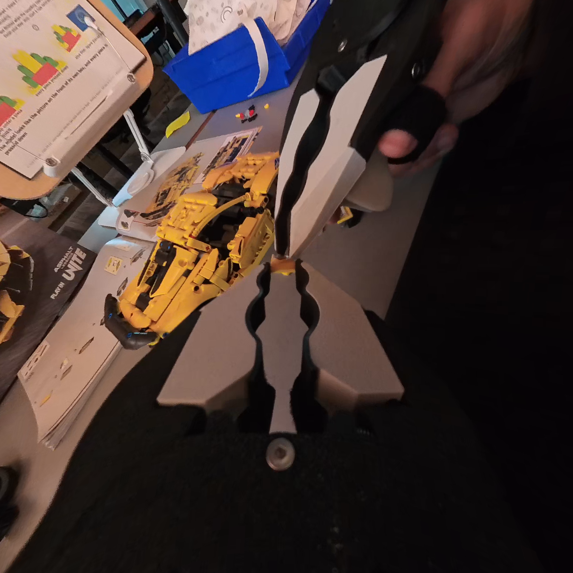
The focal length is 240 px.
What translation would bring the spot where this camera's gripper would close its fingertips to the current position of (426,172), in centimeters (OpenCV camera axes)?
(13.0, -9.1, 7.1)

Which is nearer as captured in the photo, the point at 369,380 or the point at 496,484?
the point at 369,380

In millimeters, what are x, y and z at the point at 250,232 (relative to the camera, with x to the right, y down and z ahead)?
(-35, -54, 238)

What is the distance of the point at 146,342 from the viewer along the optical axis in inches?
7.98

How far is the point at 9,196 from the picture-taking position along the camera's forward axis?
337 millimetres

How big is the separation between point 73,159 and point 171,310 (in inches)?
13.56

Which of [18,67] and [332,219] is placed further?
[18,67]

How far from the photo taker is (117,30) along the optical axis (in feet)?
1.29

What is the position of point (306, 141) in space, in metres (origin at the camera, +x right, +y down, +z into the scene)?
(0.012, -0.088, 0.145)

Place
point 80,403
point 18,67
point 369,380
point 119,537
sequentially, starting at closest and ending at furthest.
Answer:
point 119,537 → point 369,380 → point 80,403 → point 18,67

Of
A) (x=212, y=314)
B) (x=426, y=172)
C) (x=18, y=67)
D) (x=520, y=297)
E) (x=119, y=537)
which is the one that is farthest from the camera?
(x=18, y=67)

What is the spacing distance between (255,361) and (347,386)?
0.03 metres

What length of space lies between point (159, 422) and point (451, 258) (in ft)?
0.60

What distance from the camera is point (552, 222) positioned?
144 millimetres

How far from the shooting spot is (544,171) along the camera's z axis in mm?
160

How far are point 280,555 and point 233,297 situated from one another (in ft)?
0.26

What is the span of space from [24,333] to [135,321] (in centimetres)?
30.6

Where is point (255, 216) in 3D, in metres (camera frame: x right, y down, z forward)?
(-0.033, -0.073, 0.249)

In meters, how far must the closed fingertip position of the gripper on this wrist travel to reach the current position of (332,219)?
0.10

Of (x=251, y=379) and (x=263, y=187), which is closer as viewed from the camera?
(x=251, y=379)

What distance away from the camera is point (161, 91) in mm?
3286

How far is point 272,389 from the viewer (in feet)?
0.63

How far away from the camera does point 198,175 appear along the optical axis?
0.43 m

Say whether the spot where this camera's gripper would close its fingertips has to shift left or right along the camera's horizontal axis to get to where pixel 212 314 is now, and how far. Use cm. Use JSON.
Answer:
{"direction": "left", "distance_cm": 2.9}

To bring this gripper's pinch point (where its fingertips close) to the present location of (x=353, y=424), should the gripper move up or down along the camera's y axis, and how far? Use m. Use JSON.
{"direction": "down", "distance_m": 0.048}

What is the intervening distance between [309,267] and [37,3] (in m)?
0.58

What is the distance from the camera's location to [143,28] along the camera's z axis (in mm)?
1430
